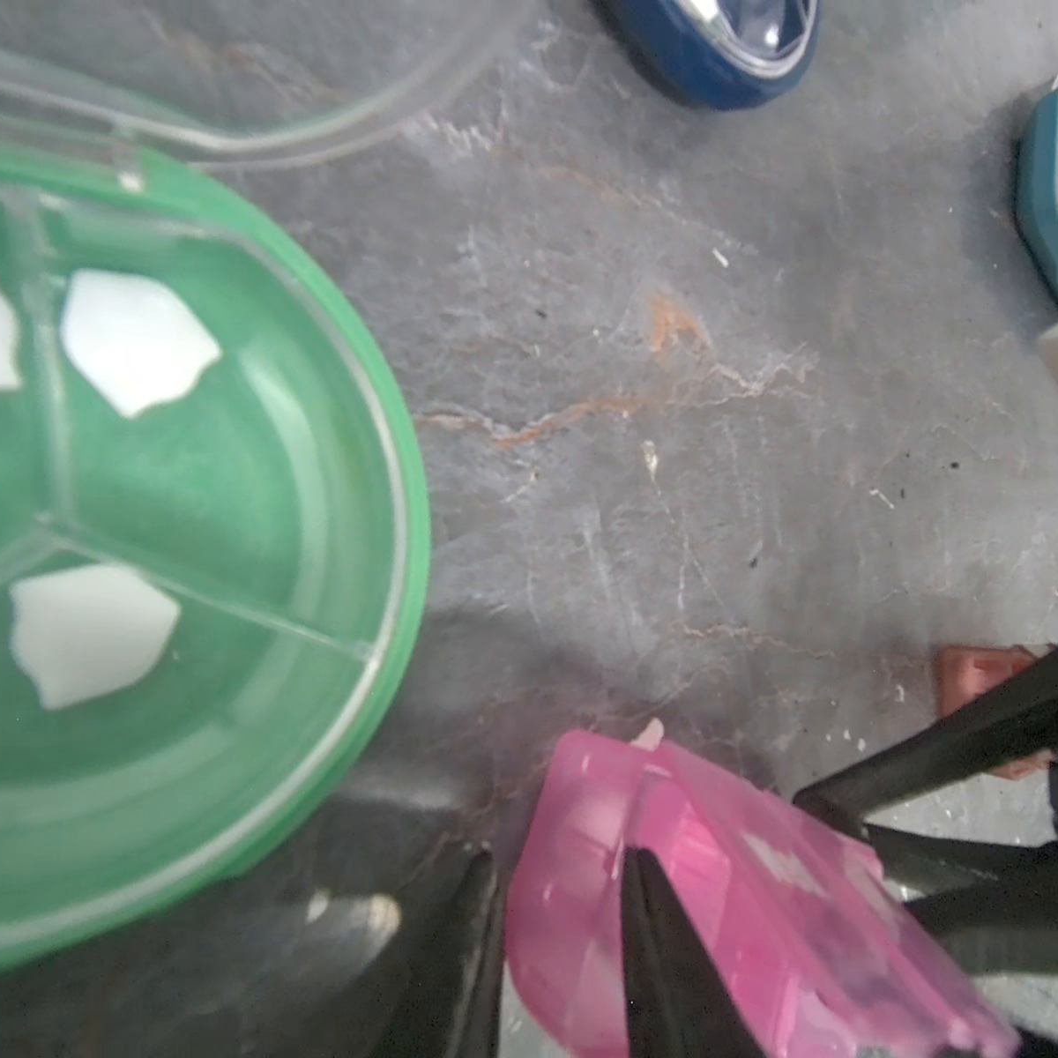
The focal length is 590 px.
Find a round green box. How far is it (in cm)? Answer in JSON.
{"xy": [402, 549], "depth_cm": 7.4}
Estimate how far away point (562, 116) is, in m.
0.111
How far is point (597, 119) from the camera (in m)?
0.116
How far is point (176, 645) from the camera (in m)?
0.067
